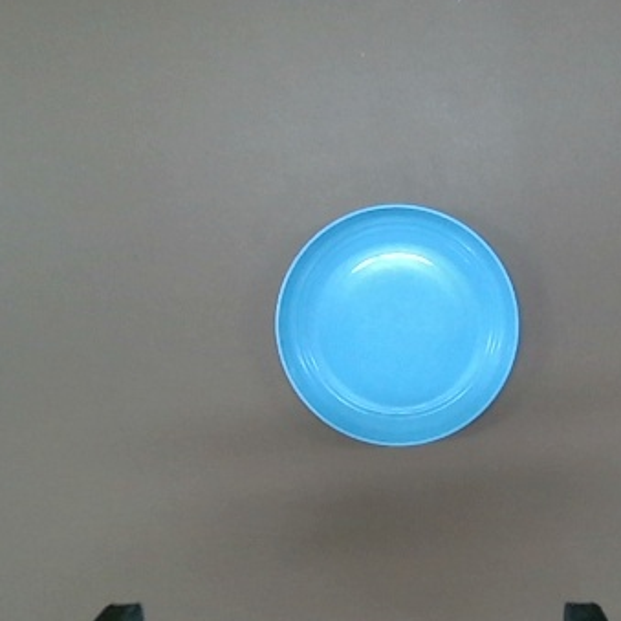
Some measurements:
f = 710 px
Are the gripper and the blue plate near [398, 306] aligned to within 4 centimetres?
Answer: no
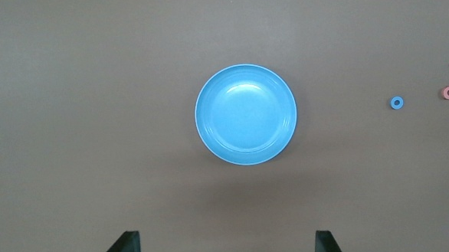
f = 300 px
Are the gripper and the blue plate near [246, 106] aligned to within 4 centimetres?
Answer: no
